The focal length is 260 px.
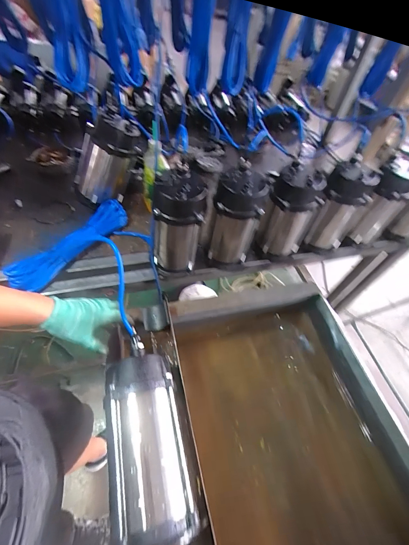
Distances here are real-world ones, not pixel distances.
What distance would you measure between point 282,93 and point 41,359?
1798 millimetres

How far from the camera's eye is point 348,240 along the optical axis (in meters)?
0.82

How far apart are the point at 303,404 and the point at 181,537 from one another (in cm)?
50.0

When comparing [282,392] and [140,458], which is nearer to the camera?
[140,458]

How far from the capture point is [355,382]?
2.288 ft

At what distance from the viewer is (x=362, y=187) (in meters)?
0.64

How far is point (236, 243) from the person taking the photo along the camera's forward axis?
70.3 cm

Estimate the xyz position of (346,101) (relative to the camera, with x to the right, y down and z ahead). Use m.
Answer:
(0.569, -0.684, 1.034)

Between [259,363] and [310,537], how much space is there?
38.4 centimetres

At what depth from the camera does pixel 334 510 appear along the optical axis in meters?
0.61

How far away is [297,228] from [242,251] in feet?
0.52

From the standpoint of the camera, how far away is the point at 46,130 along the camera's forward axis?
101.3cm

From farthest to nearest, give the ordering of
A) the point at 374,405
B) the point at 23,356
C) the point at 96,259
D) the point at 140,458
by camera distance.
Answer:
the point at 23,356 → the point at 96,259 → the point at 374,405 → the point at 140,458

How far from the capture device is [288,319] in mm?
755

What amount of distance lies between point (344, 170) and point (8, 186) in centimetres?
101.2

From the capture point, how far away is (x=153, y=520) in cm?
33.3

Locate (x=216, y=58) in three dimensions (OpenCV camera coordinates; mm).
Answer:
(54, -935, 1131)

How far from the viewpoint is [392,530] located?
558 mm

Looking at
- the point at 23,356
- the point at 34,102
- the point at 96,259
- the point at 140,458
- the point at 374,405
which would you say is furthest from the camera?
the point at 23,356

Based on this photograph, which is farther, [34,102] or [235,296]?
[34,102]

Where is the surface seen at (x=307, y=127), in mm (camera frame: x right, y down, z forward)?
(463, -653, 1168)

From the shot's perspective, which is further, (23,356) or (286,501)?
(23,356)

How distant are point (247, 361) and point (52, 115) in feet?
3.88
